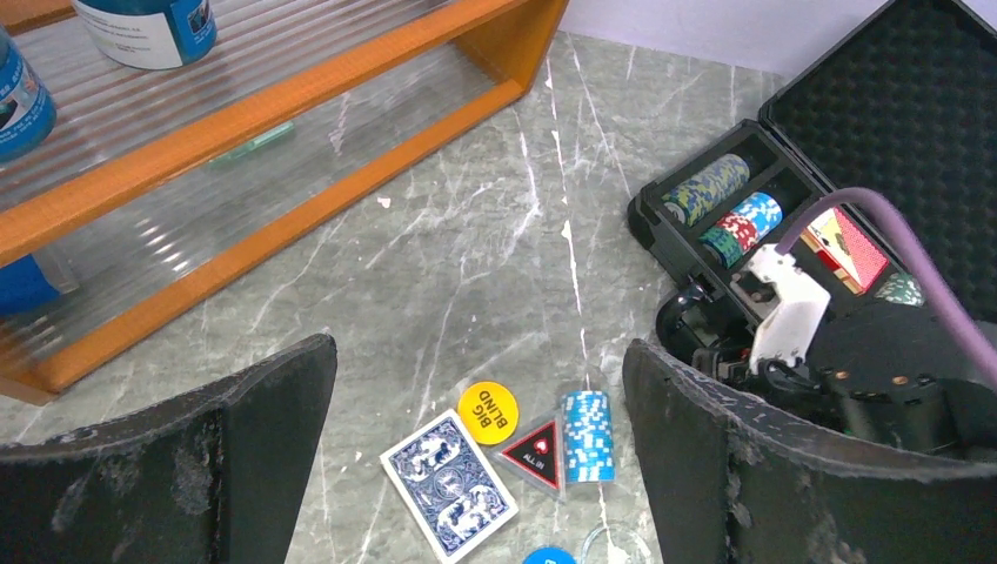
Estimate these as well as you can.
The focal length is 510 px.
Can the hand, opened 9 centimetres, get around the yellow button at pixel (486, 405)? Answer in JSON.
Answer:
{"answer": true}
What depth does the camera see the yellow button at pixel (486, 405) at, in centimetres? Answer in JSON.
Answer:
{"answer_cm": 40.9}
Please report the distance between the lens and the card deck at pixel (452, 488). Answer in centimetres. Answer in JSON.
Answer:
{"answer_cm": 36.6}
